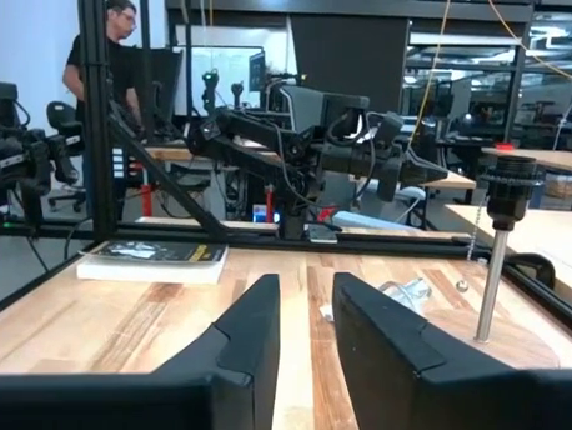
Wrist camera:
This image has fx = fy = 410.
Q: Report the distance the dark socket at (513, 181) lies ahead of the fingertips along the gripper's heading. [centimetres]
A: 25.5 cm
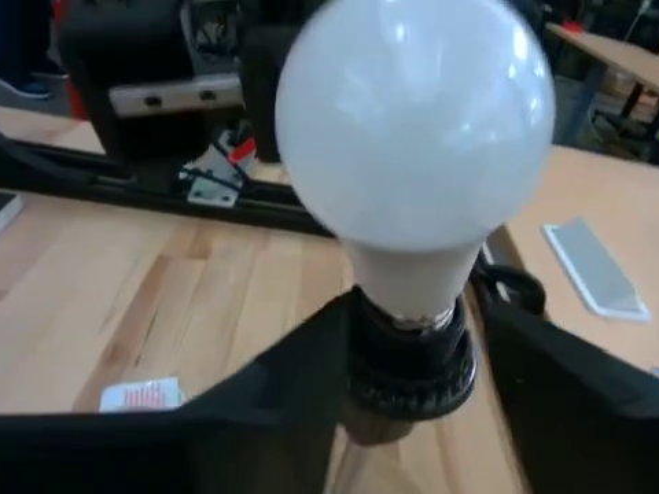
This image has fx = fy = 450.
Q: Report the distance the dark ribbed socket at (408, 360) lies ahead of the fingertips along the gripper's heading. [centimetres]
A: 0.6 cm
